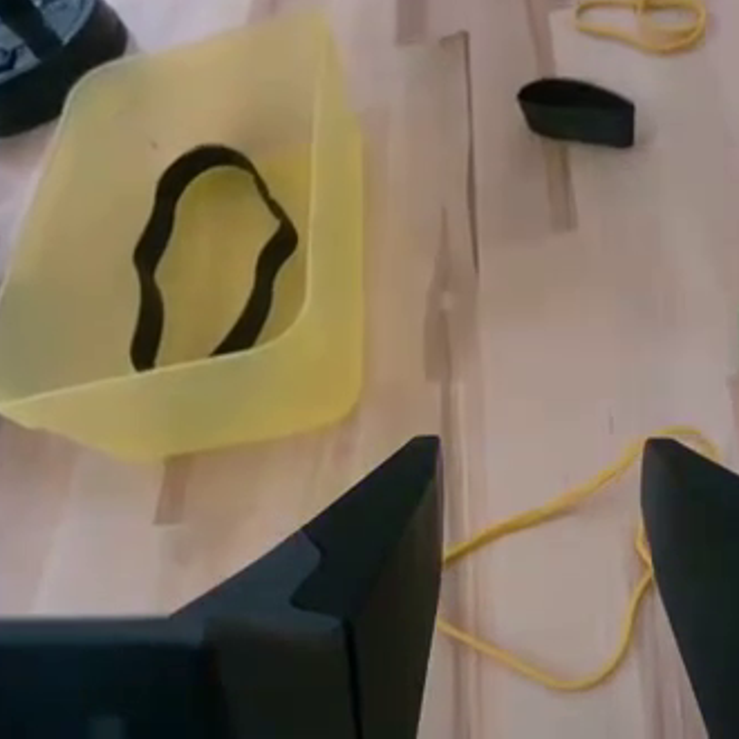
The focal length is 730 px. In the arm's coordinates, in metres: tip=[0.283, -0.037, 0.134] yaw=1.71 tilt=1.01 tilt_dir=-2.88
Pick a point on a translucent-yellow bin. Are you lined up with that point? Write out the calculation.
Translucent-yellow bin: at (245, 90)
Spot straight below the gripper: (601, 676)
Gap right in the image: about -0.144 m
Gap up in the image: about 0.262 m
Image right, in the arm's axes = (cos(yaw), sin(yaw)) = (cos(1.71), sin(1.71)) = (-0.139, 0.990)
Image up, in the arm's axes = (-sin(yaw), cos(yaw)) = (-0.990, -0.139)
Move = gap right * image right + gap up * image up = -0.144 * (-0.139, 0.990) + 0.262 * (-0.990, -0.139) = (-0.239, -0.179) m
New position = tip + move = (0.283, -0.037) + (-0.239, -0.179) = (0.044, -0.216) m
Distance to move = sqrt((-0.239)^2 + (-0.179)^2) = 0.299 m
Lined up (within 0.02 m)? 0.299 >= 0.02, so no
